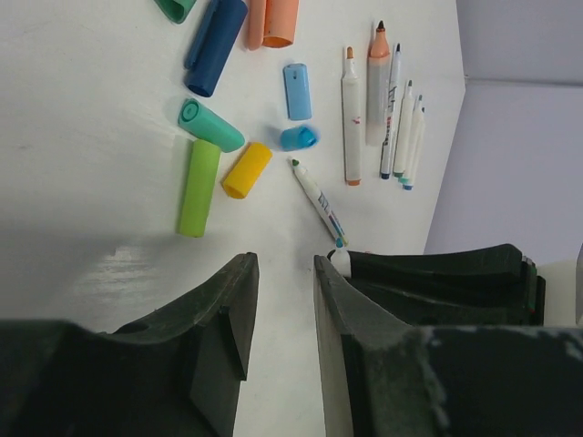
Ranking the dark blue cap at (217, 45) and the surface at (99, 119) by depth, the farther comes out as the dark blue cap at (217, 45).
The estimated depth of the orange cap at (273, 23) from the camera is 0.156 m.
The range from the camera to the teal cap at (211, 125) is 0.149 m.
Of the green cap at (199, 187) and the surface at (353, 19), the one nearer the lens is the green cap at (199, 187).
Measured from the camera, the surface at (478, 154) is 0.819 m away.
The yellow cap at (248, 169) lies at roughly 0.178 m from the camera.
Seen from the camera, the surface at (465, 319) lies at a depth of 0.198 m.
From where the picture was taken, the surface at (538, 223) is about 0.749 m away.
